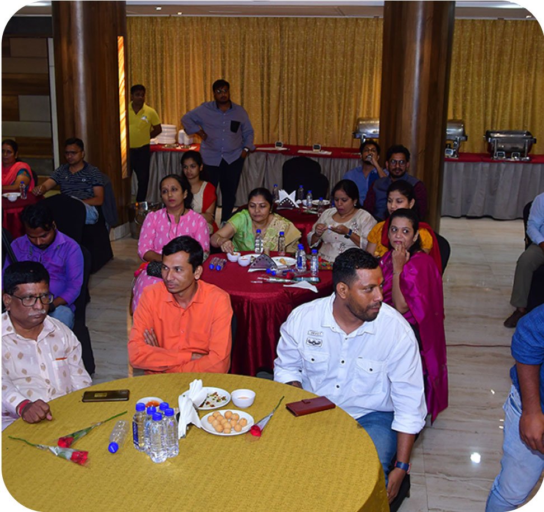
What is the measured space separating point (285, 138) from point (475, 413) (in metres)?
9.28

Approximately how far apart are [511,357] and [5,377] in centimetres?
348

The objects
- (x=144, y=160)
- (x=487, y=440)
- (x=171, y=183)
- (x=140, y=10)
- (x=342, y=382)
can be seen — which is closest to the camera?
(x=342, y=382)

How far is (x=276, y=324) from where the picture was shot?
3883mm

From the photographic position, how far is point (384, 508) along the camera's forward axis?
2045 mm

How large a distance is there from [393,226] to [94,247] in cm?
357

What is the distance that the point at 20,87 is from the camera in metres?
11.9

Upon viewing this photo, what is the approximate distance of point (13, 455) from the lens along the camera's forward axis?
207cm

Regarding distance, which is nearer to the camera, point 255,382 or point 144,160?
point 255,382

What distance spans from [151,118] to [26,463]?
7864 millimetres

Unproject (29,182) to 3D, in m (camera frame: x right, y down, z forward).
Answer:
(-2.32, -0.71, 6.62)

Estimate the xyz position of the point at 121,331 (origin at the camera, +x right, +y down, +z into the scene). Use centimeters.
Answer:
(-114, 57, 523)

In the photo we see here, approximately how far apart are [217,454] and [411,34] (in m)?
5.69

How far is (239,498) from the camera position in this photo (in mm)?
1854

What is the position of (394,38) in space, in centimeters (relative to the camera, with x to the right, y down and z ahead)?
(125, -222, 705)

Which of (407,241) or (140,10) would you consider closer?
(407,241)

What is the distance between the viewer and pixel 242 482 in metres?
1.93

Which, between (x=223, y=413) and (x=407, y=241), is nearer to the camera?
(x=223, y=413)

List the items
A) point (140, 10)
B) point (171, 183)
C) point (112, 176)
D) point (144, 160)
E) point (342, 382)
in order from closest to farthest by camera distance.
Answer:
point (342, 382) → point (171, 183) → point (112, 176) → point (144, 160) → point (140, 10)

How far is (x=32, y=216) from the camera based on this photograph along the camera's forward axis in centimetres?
400

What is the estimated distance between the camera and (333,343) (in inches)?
108

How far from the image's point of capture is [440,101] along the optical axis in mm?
7059

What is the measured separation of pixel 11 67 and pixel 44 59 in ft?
1.89
